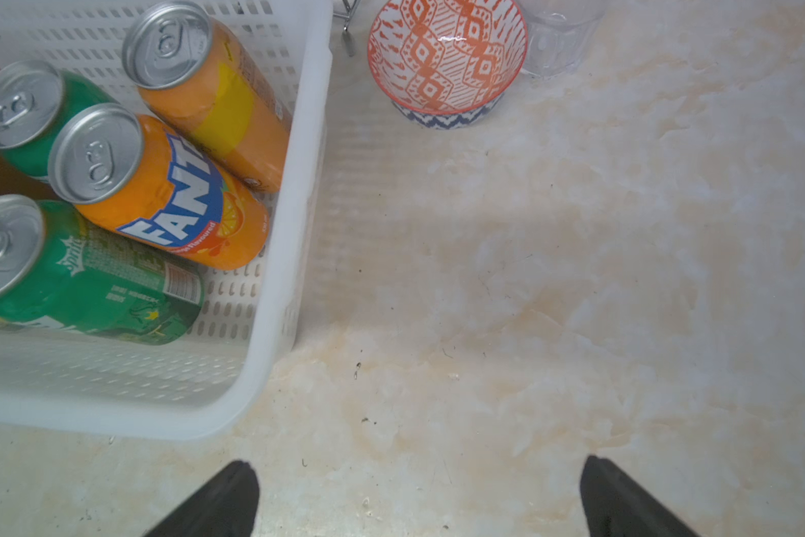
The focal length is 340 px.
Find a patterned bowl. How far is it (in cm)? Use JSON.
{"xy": [449, 41], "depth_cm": 29.1}
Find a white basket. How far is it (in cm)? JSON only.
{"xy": [31, 377], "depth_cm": 18.2}
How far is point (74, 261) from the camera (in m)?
0.174
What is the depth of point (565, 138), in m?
0.279
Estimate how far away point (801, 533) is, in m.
0.206
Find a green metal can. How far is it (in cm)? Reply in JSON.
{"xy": [37, 266], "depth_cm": 16.4}
